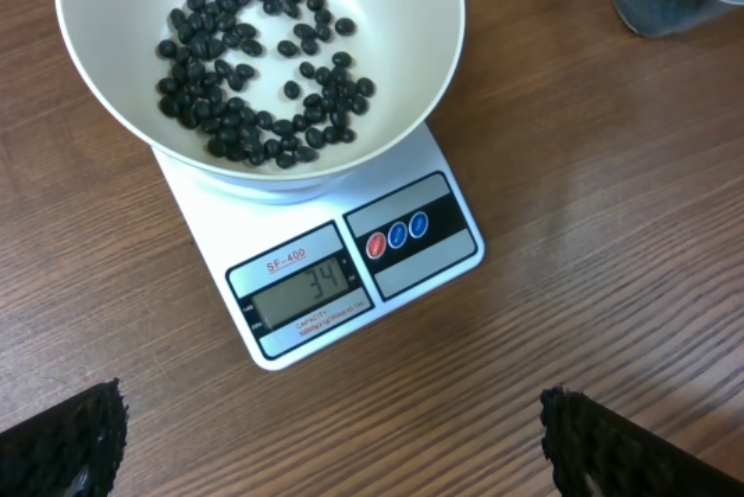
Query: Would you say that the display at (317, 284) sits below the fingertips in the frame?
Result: No.
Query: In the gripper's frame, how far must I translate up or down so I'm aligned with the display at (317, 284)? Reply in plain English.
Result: The up/down offset of the display at (317, 284) from the tool axis, in the gripper's frame, is 0.056 m down.
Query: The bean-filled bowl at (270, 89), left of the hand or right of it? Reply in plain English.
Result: With the gripper as reference, the bean-filled bowl at (270, 89) sits to the left.
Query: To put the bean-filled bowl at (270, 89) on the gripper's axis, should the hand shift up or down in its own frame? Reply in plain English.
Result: For pointing at the bean-filled bowl at (270, 89), the required vertical shift in the tool frame is up.
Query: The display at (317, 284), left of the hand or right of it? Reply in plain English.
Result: With the gripper as reference, the display at (317, 284) sits to the left.
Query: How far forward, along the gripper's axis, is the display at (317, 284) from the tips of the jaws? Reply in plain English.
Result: Along the tool axis, the display at (317, 284) sits beyond the tool tip by 0.149 m.
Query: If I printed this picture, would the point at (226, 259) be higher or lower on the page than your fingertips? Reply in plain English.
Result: The point at (226, 259) is higher in the picture.
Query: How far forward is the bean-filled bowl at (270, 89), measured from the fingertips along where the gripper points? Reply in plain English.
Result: To be level with the bean-filled bowl at (270, 89), the gripper must still advance 0.188 m.
